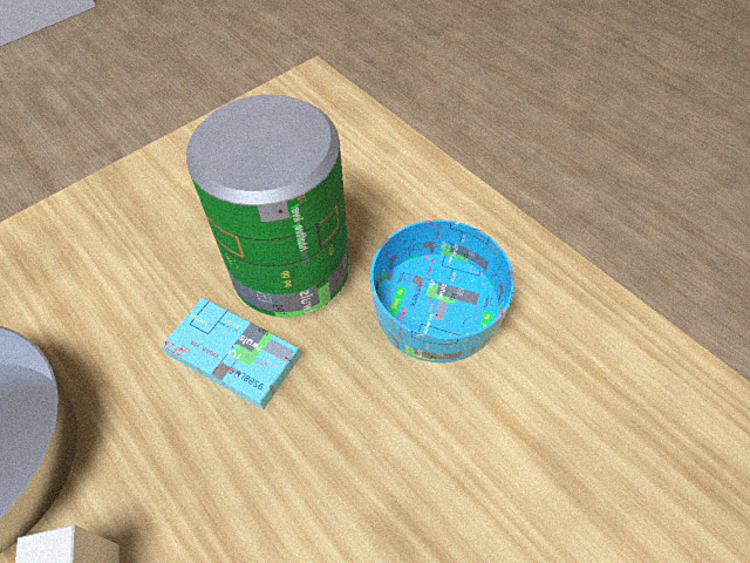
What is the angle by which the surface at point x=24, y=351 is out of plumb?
About 10°.

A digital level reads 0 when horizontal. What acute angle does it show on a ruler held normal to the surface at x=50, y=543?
About 90°.

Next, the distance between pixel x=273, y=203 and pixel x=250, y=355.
About 0.101 m.

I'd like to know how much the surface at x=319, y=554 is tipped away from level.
About 0°.

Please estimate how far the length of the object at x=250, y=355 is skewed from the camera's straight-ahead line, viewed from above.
About 60°.

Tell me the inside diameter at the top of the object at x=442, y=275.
About 0.077 m.

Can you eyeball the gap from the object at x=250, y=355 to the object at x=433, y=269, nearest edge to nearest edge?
About 0.048 m.

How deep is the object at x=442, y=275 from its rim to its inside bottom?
About 0.031 m.

